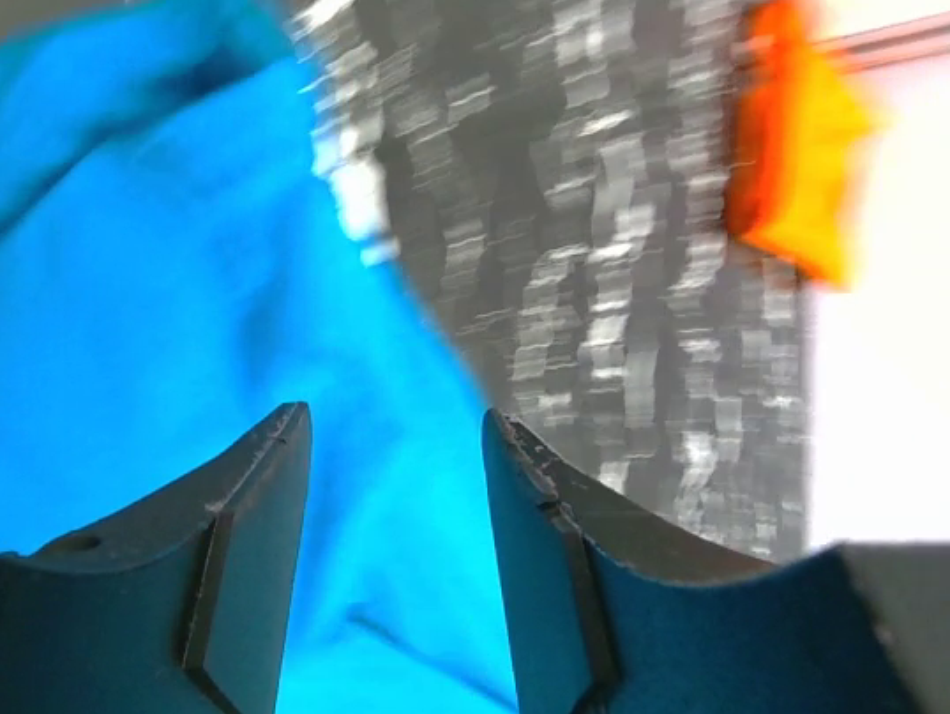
How much distance separates the camera from the cloth at pixel (98, 265)?
Answer:
20.3cm
